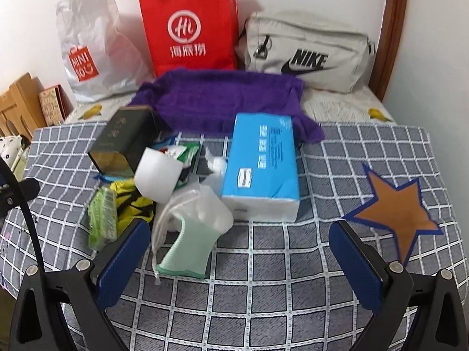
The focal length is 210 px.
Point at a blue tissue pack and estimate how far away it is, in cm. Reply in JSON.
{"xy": [260, 190], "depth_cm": 23.0}
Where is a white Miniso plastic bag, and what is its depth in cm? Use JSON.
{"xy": [104, 65], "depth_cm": 41.2}
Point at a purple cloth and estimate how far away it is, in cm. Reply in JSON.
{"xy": [203, 100], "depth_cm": 46.1}
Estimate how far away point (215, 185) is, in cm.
27.9
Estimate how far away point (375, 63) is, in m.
0.58
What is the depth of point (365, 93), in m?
0.52
